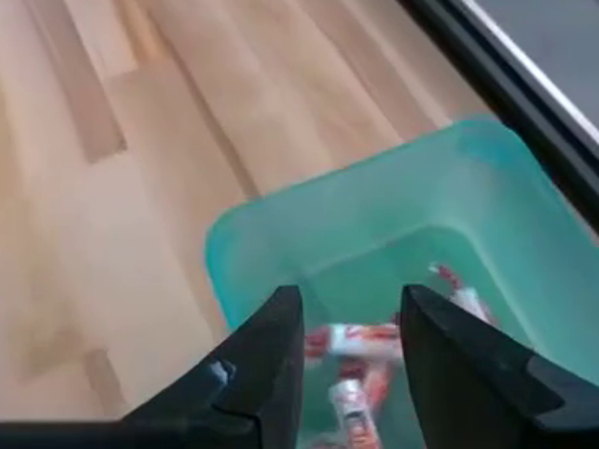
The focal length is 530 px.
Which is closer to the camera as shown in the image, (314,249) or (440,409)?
(440,409)

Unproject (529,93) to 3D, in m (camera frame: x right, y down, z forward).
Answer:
(0.120, -0.068, 0.273)

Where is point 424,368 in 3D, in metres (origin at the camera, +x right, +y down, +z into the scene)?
(0.022, 0.026, 0.094)

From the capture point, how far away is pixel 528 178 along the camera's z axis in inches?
7.98

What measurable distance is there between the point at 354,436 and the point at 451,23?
0.772 feet

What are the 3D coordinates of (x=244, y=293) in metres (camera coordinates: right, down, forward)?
(-0.021, 0.027, 0.209)

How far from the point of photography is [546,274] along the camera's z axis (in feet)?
0.706

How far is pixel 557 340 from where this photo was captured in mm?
218

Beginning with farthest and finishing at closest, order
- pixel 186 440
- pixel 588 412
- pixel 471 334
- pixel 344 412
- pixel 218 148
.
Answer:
pixel 218 148 > pixel 344 412 > pixel 471 334 > pixel 588 412 > pixel 186 440

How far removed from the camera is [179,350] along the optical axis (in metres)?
0.238

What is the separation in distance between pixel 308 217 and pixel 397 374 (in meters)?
0.075

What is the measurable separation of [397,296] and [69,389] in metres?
0.150

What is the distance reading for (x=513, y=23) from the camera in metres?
1.461

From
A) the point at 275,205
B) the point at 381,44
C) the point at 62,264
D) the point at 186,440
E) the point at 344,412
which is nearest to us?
the point at 186,440

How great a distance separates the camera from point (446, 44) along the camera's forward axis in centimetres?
30.4

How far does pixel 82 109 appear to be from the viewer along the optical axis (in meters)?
0.303

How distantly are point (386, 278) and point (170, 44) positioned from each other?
7.65 inches

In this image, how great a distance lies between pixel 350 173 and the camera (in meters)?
0.198

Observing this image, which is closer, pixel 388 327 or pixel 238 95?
pixel 388 327

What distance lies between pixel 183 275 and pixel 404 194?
0.110 metres

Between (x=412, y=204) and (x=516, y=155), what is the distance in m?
0.053

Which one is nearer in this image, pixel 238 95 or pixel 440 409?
pixel 440 409

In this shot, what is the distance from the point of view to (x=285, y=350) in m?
0.077
